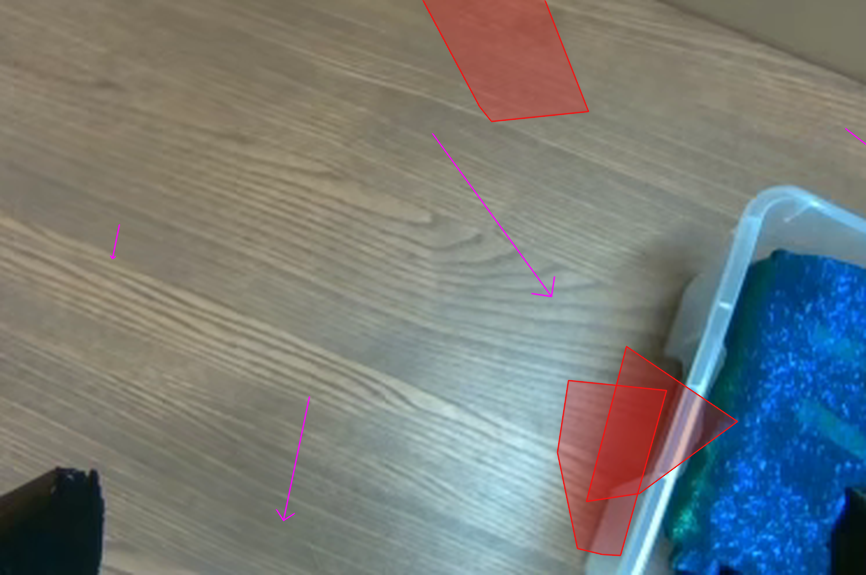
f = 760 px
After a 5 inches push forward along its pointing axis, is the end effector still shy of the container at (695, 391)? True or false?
True
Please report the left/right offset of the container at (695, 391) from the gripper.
The lateral shift required before the jaws line up with the container at (695, 391) is 4.9 inches to the right.
